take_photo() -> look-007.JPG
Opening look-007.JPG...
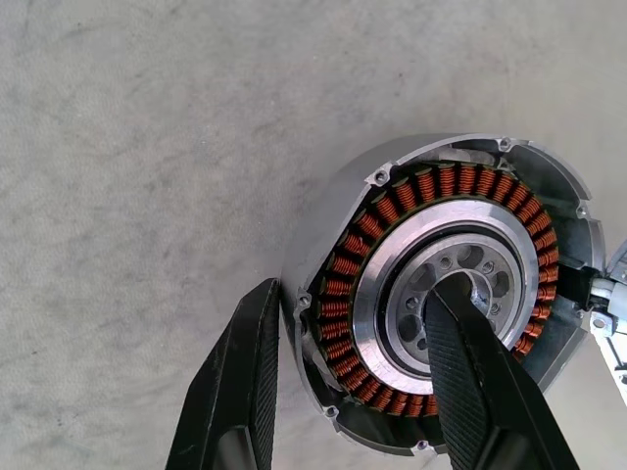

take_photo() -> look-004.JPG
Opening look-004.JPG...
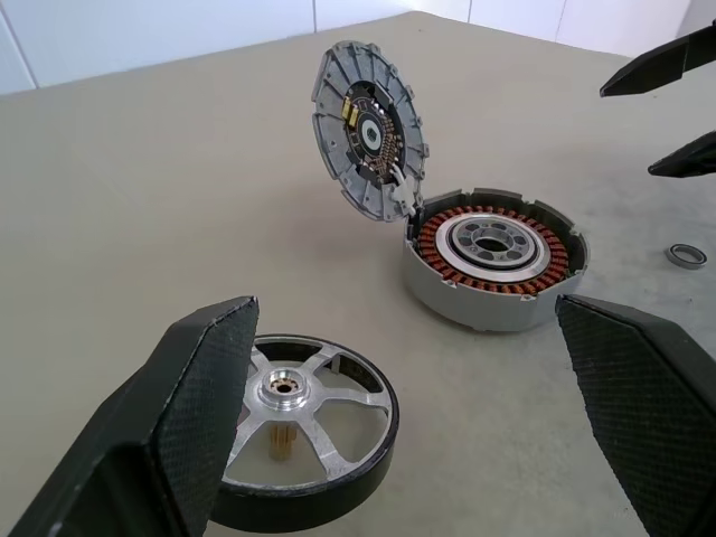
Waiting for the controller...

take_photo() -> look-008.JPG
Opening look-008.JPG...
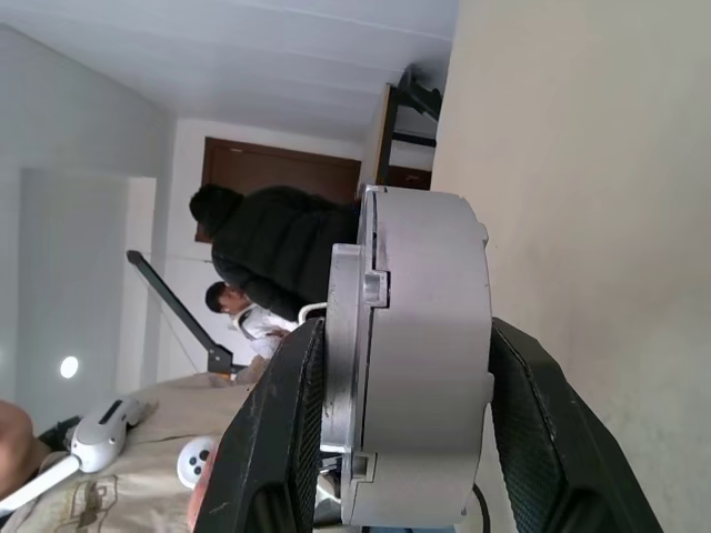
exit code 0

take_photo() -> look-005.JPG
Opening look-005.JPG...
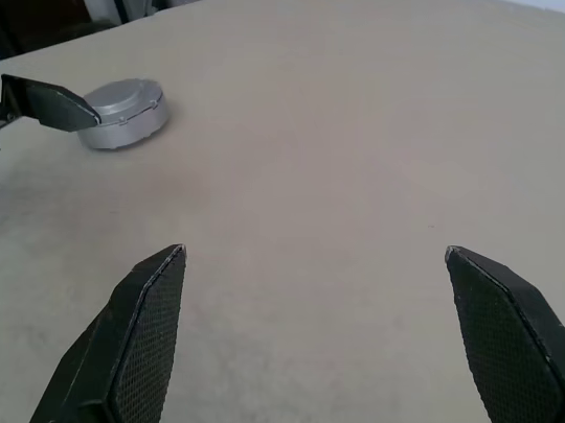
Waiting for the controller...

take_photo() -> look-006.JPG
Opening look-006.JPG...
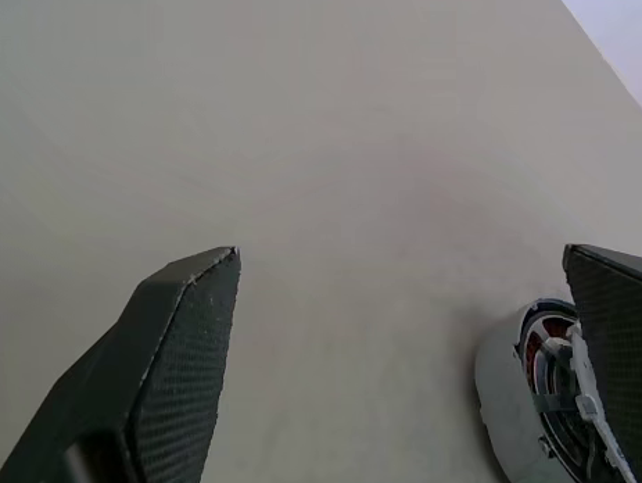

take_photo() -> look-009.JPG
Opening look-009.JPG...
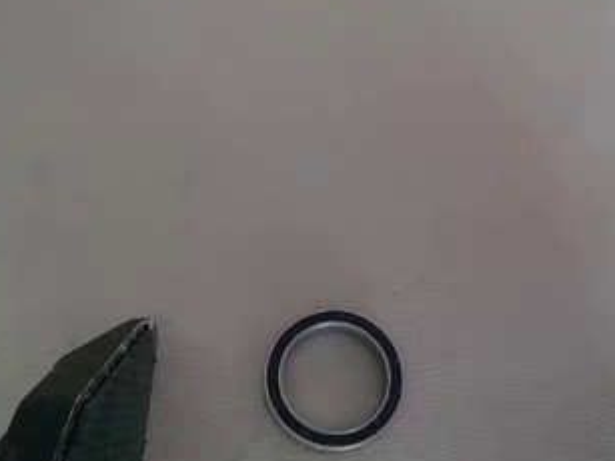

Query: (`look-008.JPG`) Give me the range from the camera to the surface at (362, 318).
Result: ~3.2 in
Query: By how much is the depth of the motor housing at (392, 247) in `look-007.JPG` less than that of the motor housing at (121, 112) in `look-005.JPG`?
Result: 9.8 in
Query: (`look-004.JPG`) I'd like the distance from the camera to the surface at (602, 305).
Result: ~3.4 in
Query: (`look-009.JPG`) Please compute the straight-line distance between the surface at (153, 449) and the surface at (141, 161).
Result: ~1.7 in
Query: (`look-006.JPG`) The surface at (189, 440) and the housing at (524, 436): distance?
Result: ~5.4 in
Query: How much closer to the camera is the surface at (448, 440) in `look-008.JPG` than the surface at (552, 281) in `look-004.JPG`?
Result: 5.1 in
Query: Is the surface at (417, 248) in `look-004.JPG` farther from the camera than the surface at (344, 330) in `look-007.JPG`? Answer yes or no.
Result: yes
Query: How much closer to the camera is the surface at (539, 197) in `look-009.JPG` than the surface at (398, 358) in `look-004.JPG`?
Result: 3.0 in
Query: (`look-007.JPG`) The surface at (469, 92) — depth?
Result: ~5.4 in
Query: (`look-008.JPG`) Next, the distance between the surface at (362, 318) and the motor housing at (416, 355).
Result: ~0.5 in
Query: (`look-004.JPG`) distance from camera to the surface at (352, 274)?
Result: ~9.5 in
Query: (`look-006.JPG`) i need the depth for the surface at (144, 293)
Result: ~3.0 in
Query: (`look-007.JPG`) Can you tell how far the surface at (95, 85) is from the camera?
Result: ~4.1 in
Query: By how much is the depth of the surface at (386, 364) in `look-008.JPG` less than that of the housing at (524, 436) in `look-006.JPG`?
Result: 3.9 in
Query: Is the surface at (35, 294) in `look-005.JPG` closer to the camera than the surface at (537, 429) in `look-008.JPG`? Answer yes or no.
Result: no
